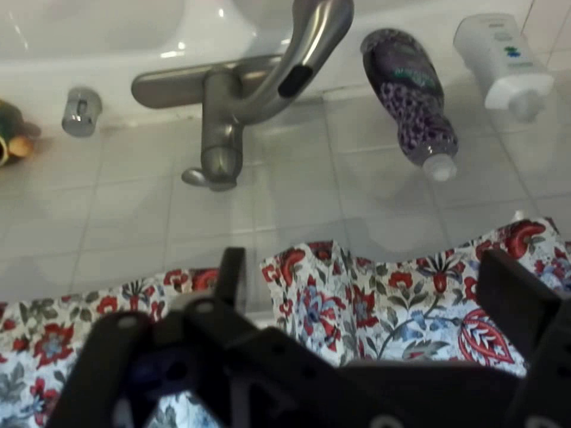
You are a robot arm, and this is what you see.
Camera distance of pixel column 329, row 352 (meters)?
0.376
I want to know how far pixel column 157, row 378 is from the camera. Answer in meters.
0.111
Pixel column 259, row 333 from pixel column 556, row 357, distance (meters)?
0.062
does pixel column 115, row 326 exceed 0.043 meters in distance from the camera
Yes.
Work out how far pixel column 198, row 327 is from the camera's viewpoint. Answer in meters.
0.107
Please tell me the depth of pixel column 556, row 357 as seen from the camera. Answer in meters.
0.089
